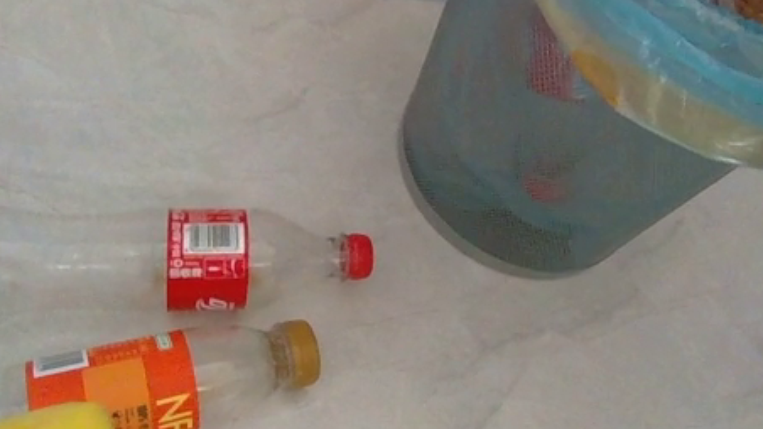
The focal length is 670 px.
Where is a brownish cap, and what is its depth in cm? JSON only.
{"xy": [299, 336], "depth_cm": 38.9}
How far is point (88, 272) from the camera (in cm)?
36.5
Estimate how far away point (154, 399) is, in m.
0.33
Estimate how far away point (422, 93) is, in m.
0.47
